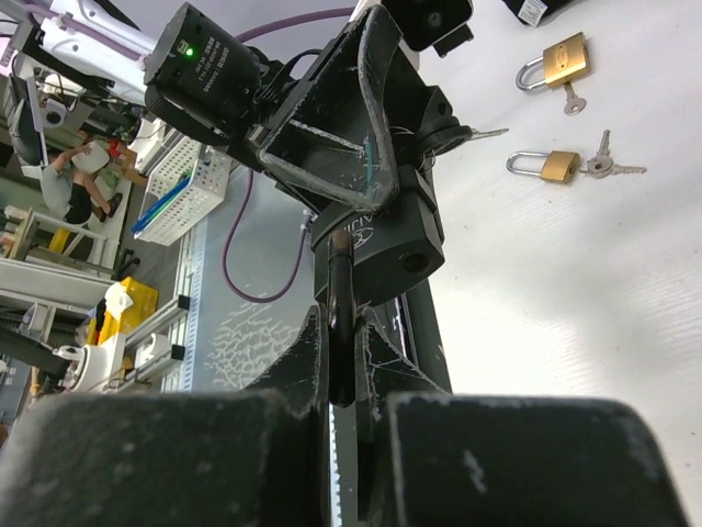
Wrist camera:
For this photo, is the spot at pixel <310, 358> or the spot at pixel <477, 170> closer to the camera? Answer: the spot at pixel <310, 358>
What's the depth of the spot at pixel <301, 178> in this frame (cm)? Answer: about 19.3 cm
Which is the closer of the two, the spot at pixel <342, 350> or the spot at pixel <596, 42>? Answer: the spot at pixel <342, 350>
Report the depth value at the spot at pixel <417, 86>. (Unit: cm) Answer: about 24.4 cm
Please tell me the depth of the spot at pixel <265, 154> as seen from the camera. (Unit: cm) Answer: about 20.5 cm
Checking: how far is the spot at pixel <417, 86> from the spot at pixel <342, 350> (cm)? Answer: about 18.9 cm
